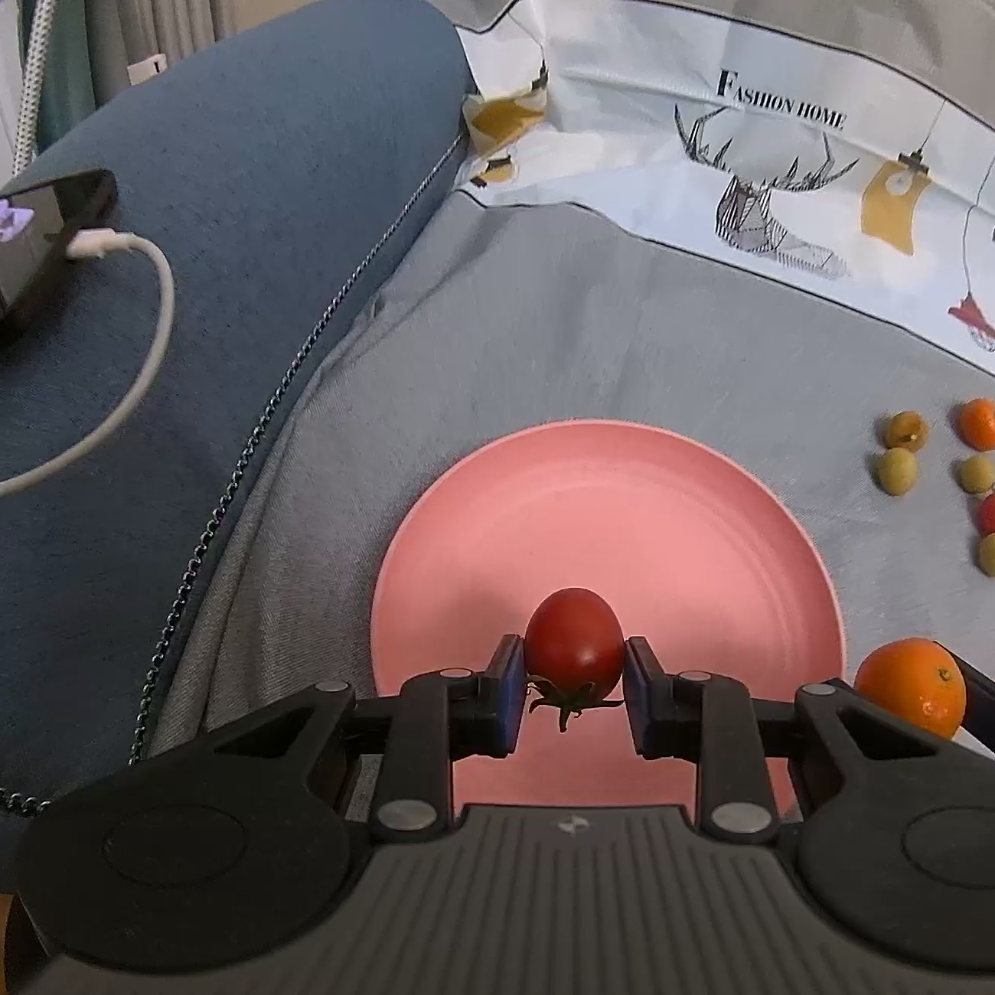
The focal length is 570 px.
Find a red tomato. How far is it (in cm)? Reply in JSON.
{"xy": [573, 637], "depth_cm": 13.6}
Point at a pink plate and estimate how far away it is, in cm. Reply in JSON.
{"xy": [641, 516], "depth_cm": 26.3}
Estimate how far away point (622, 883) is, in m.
0.05
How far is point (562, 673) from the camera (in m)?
0.13
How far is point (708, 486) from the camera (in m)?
0.27
